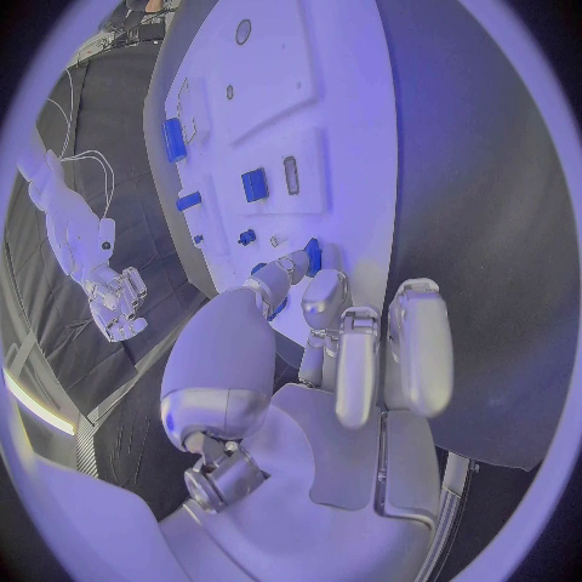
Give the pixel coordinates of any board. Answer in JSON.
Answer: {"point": [353, 146]}
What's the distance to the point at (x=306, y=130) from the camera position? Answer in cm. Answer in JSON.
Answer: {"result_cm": 9.5}
